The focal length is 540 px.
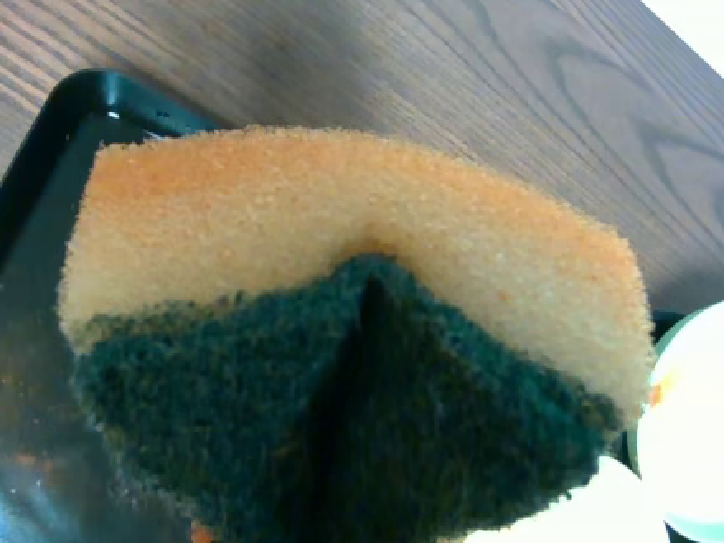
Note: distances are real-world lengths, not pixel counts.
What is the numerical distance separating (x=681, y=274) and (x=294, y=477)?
1.553ft

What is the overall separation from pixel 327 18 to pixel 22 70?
0.18m

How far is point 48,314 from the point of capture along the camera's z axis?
0.26 meters

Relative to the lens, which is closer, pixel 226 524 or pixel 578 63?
pixel 226 524

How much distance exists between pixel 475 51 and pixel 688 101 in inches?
8.41

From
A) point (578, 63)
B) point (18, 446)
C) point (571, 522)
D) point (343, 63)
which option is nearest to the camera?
point (18, 446)

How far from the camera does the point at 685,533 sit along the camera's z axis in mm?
395

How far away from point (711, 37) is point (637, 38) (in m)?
0.06

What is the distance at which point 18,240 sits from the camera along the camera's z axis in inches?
10.06

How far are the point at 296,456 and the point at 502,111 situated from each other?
1.221 ft

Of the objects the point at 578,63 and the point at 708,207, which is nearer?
the point at 578,63

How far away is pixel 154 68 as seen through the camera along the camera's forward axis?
11.56 inches

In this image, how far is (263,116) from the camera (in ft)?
1.04

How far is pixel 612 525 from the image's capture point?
1.276ft

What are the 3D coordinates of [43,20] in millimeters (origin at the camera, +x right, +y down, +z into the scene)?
(-169, -133, 272)

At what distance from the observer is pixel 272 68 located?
323 millimetres

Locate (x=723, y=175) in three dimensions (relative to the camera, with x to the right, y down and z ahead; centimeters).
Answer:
(30.9, -8.2, 48.4)

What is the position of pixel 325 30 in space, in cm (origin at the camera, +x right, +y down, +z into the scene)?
(-2.4, -15.2, 34.0)

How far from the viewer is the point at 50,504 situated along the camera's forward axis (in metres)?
0.25

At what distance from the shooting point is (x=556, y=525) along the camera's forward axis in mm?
375

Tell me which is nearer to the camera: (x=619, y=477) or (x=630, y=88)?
(x=619, y=477)

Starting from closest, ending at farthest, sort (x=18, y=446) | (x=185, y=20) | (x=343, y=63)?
(x=18, y=446) → (x=185, y=20) → (x=343, y=63)

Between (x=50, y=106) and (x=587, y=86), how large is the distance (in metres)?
0.38
